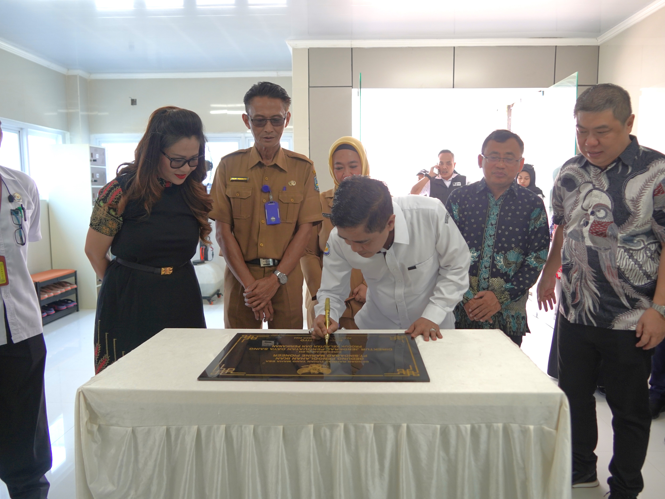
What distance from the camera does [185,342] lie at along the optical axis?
1479 mm

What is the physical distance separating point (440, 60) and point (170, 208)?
422cm

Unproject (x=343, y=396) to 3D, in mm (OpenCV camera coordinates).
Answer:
(29, 371, 1106)

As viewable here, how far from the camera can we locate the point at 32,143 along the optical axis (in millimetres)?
5799

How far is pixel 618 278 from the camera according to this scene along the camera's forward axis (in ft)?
5.37

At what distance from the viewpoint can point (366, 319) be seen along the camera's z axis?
1.92 metres

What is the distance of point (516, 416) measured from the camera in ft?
3.62

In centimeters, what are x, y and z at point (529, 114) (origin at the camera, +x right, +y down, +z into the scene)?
(206, -142, 458)

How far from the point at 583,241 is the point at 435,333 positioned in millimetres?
750

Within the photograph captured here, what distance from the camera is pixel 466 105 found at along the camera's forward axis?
17.5 feet

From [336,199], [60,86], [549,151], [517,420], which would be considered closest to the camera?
[517,420]

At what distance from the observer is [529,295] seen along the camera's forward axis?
4854mm

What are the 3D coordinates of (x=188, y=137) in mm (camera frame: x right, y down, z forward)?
(-565, -437, 1717)

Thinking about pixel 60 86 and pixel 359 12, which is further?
pixel 60 86

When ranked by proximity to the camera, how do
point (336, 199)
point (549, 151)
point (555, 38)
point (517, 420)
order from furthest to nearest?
point (555, 38) → point (549, 151) → point (336, 199) → point (517, 420)

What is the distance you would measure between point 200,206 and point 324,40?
3.83 meters

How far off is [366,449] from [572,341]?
1.16 meters

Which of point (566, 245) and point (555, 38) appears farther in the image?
point (555, 38)

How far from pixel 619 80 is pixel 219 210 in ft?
14.7

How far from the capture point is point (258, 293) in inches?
79.0

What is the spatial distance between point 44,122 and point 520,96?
6.06 meters

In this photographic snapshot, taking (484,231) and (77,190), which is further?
(77,190)

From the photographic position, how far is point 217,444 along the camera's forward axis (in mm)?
1119
